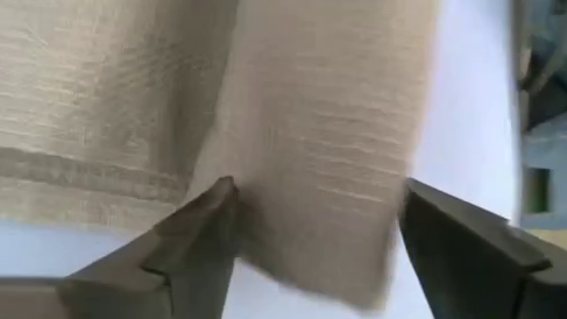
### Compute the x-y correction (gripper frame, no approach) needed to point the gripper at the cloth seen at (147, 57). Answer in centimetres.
left: 5.4 centimetres; up: 3.8 centimetres

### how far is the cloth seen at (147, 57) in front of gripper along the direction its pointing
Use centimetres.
roughly 2.6 centimetres

